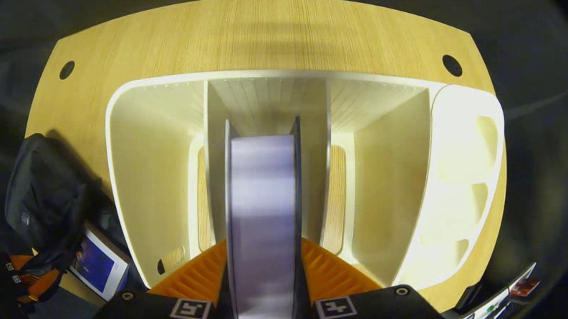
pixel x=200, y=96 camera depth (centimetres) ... 17
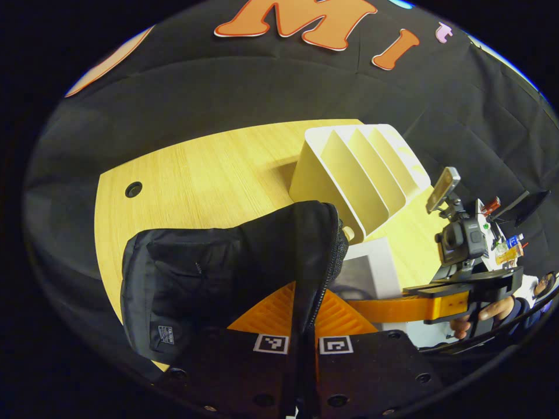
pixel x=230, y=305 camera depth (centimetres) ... 25
